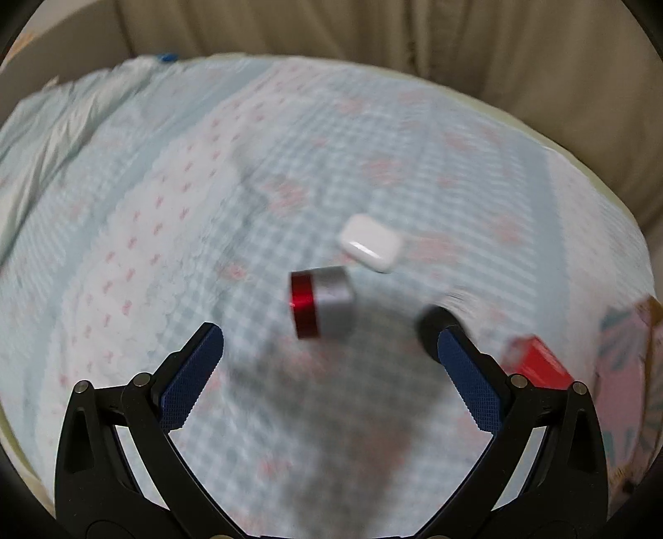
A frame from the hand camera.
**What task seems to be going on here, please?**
Possibly picking up a small object

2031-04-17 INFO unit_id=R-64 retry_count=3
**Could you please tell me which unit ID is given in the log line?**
R-64

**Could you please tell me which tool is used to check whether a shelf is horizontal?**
A spirit level

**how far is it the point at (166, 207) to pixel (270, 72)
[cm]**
36.7 centimeters

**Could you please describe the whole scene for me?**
A dark two-fingered gripper with blue textured pads is open above a surface covered by a pale blue and white patterned cloth. A few small objects lie on the cloth, including a silver and red one, a white one, a black and whitish one and a red one. Tan fabric runs along the back, and part of a pink patterned object shows at the right edge.

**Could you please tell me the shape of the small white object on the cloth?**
It is a rounded rectangle with smooth corners.

